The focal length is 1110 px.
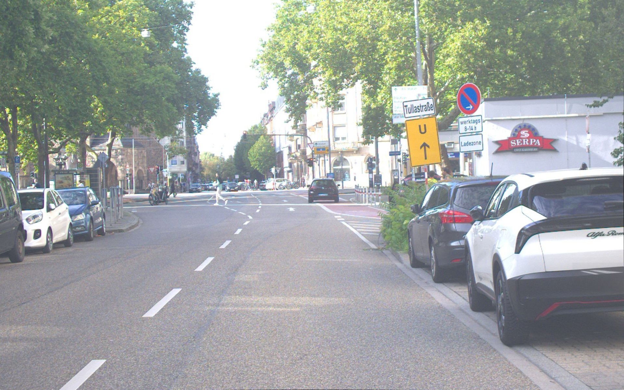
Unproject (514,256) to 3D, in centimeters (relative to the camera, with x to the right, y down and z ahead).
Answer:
(177, 56, 964)

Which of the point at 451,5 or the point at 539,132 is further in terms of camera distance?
the point at 451,5

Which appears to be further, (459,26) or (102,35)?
(102,35)

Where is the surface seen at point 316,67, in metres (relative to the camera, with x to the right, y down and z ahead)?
(0.37, -6.70, 60.93)

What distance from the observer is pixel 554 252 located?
9.31 m

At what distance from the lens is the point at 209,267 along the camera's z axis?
63.4 feet

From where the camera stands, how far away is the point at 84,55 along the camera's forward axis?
69108 millimetres

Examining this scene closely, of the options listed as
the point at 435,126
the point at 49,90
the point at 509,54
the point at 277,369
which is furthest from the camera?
the point at 49,90

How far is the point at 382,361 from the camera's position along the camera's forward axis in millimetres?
9384

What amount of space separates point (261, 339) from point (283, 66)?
178 ft

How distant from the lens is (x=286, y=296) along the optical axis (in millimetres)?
14687

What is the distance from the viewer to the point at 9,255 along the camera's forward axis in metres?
19.7

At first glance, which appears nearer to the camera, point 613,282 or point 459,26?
point 613,282

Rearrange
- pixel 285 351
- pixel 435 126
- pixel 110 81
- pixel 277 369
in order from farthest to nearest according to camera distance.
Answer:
pixel 110 81
pixel 435 126
pixel 285 351
pixel 277 369

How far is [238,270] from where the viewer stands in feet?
61.2

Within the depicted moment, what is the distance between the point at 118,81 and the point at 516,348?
7145cm

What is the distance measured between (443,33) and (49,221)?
3228 centimetres

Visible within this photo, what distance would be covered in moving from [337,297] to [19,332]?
185 inches

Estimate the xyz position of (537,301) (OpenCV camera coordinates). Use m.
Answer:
(1.92, 0.92, 9.37)

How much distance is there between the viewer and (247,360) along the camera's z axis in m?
9.46

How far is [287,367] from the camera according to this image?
9.13 meters

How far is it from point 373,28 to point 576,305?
5074cm

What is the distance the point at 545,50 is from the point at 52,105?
102ft
